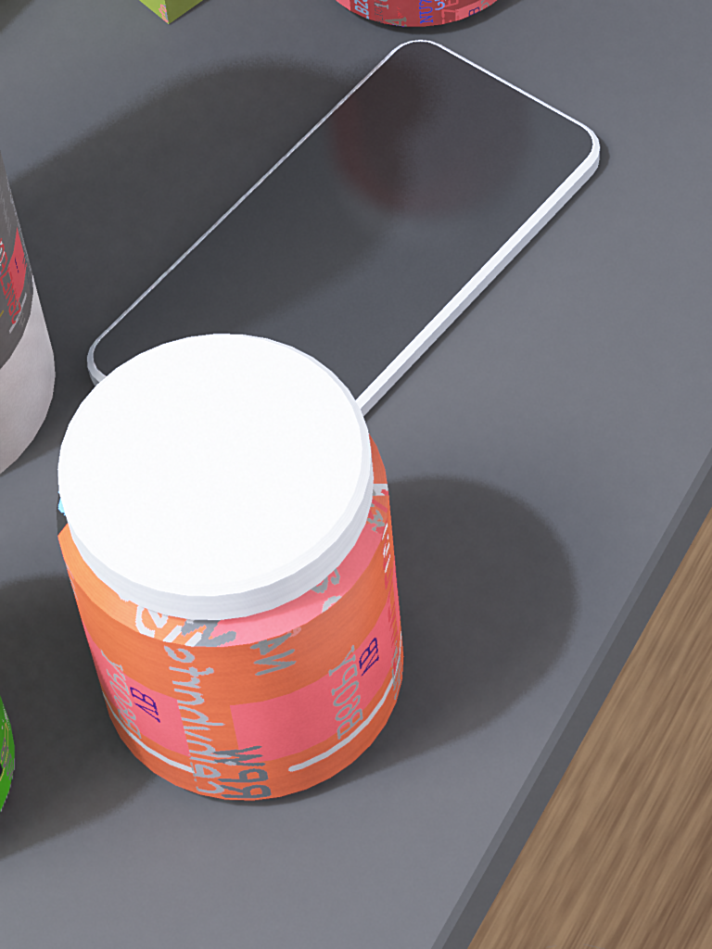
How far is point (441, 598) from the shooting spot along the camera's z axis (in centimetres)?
73.4

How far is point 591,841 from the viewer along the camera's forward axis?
5.217ft

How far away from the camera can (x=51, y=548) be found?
751 mm

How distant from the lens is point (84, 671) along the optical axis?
728 millimetres

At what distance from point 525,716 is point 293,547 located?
4.68 inches

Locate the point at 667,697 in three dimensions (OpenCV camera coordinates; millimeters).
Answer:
(188, 135, 1639)

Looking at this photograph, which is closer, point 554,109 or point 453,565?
point 453,565

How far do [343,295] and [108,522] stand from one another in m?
0.175

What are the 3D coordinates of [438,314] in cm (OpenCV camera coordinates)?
(2.4, -4.6, 77.7)

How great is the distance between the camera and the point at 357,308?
0.779m

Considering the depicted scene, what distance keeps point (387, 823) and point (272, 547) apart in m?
0.110

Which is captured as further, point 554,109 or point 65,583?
point 554,109

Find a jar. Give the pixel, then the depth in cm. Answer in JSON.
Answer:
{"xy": [233, 564], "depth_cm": 61.9}

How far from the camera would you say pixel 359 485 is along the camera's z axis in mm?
630

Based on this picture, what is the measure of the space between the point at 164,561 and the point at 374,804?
115mm

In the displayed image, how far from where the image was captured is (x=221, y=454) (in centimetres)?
63.6

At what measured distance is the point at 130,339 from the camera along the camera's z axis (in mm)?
778

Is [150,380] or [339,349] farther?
[339,349]
